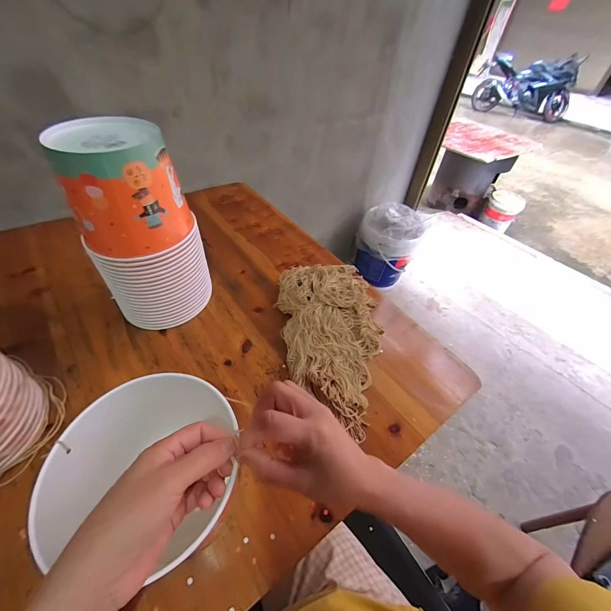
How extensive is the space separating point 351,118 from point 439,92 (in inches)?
20.50

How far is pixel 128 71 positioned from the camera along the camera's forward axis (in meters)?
0.642

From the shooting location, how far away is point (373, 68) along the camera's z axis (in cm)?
102.4

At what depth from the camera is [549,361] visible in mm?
1331

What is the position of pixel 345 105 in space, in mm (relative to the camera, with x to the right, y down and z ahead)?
(143, -726, 1043)

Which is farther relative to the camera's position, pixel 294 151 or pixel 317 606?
pixel 294 151

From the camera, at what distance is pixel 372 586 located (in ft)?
1.372

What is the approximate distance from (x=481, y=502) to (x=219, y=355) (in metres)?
1.031

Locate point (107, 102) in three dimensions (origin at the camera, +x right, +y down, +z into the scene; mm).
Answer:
(-446, -457, 650)

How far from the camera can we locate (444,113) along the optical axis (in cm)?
133.0

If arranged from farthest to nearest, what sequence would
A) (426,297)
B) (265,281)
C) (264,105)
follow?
(426,297) → (264,105) → (265,281)

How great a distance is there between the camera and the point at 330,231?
4.529 ft

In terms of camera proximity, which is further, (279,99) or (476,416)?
(476,416)

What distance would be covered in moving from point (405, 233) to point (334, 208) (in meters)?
0.341

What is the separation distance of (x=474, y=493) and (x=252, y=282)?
102.0cm

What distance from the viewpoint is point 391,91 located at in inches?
44.38

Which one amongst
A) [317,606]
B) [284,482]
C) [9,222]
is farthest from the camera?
[9,222]

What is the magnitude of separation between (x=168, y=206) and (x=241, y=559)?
43.9 centimetres

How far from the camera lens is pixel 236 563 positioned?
30.9 cm

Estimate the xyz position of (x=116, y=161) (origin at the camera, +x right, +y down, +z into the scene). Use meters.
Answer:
(-0.219, -0.167, 0.334)

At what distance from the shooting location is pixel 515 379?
1.266 m

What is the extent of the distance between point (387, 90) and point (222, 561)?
4.717 ft

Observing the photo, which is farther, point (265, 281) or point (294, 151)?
point (294, 151)
